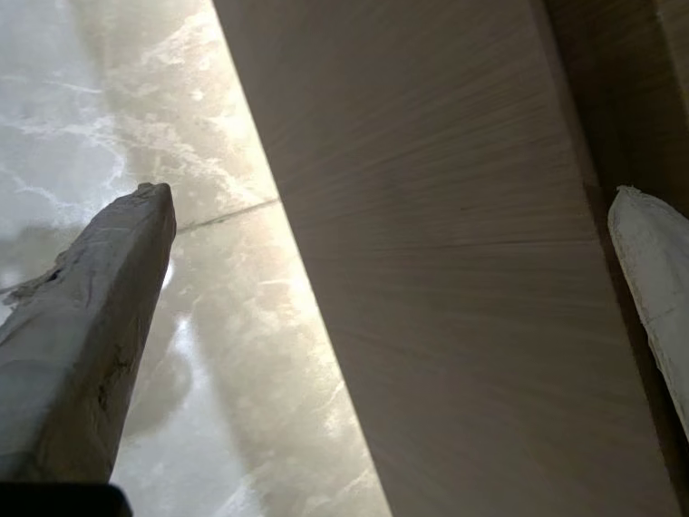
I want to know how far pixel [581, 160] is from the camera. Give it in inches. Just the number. 6
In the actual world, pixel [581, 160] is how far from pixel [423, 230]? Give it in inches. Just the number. 3
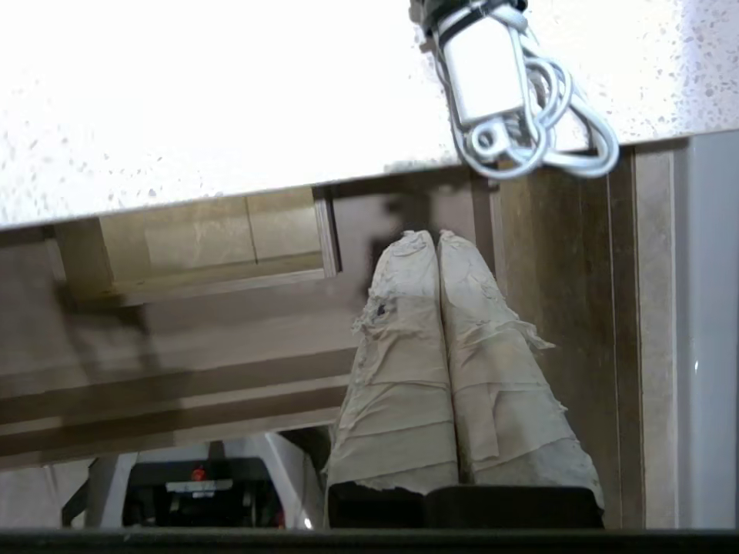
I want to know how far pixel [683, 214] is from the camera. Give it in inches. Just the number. 23
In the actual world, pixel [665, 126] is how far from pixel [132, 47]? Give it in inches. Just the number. 13
